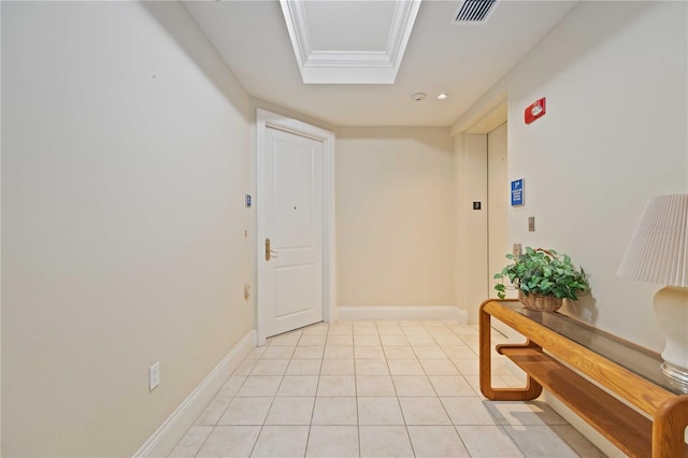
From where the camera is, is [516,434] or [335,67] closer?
[516,434]

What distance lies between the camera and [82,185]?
100 centimetres

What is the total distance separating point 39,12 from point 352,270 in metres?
3.09

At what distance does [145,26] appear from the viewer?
4.33 feet

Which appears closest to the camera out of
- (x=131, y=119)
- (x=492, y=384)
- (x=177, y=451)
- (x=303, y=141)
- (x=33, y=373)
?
(x=33, y=373)

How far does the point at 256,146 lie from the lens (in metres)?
2.74

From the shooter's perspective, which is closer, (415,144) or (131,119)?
(131,119)

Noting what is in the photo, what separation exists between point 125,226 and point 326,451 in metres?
1.47

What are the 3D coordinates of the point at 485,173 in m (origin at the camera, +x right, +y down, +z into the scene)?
(1.67, -0.65, 3.28)

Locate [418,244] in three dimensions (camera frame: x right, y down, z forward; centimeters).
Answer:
(95, 20, 351)

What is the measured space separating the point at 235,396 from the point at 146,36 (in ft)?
7.17

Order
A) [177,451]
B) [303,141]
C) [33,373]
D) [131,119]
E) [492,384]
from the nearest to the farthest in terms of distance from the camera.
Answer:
[33,373] → [131,119] → [177,451] → [492,384] → [303,141]

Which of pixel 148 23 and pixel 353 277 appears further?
pixel 353 277

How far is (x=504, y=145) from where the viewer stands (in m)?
2.96

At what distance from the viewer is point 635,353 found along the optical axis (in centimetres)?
115

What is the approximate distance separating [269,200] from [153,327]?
170 centimetres

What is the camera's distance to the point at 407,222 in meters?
3.51

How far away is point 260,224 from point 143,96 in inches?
61.8

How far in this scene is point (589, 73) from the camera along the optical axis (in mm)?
1500

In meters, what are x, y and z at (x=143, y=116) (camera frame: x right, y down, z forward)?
(-0.94, -0.53, 1.30)

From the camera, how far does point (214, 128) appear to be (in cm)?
200

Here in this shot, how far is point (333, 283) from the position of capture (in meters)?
3.38

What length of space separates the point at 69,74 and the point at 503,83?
2.74m
